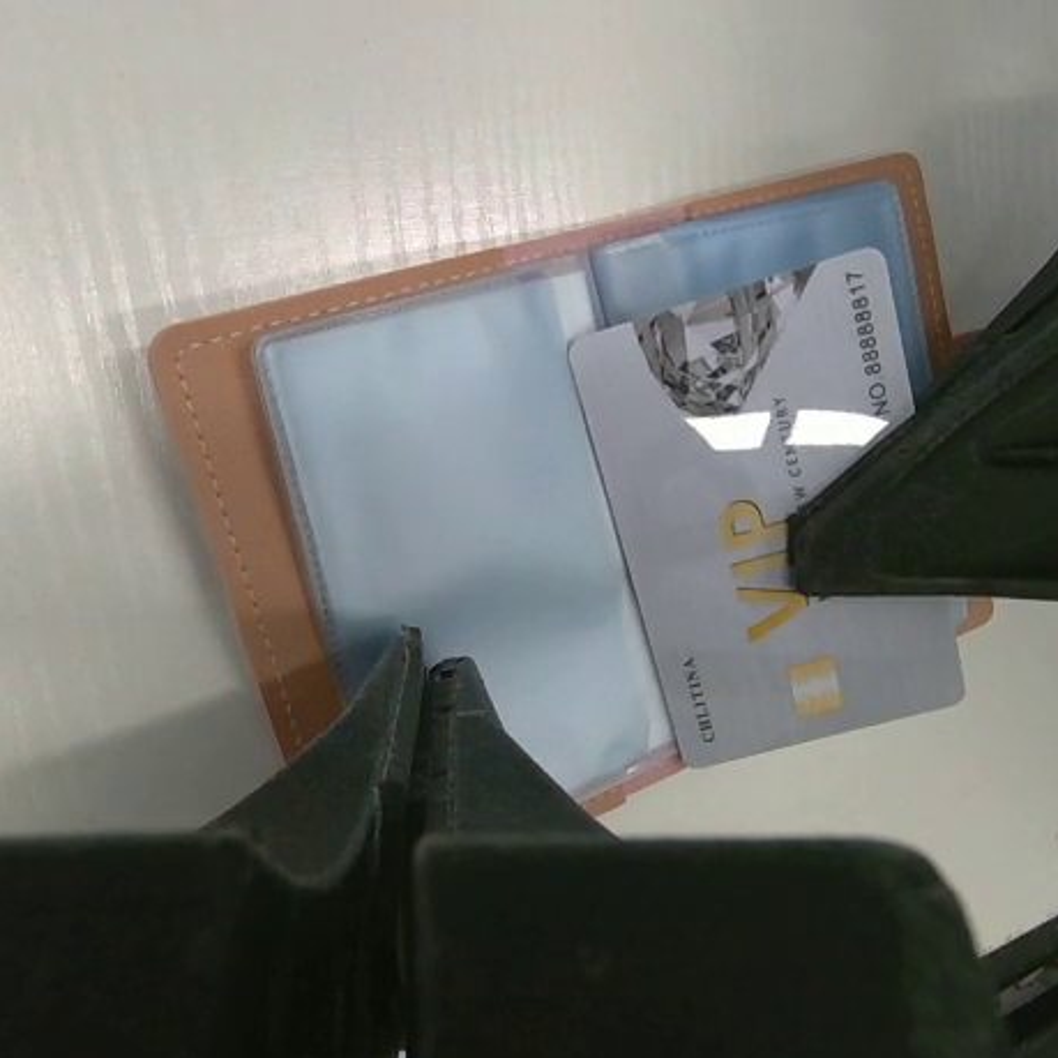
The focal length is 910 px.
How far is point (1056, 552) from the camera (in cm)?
14.7
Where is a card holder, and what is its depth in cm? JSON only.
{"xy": [379, 432], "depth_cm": 14.5}
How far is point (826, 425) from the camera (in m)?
0.156
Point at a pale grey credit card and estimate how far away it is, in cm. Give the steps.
Location: (729, 404)
Edges: (724, 296), (833, 732)
Apparent size = √((833 − 724)² + (732 − 296)²) = 449 px
True size ≈ 8.4 cm
Depth = focal length × true size ÷ apparent size = 910 × 8.4 ÷ 449 = 17.0 cm
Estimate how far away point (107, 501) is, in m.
0.133
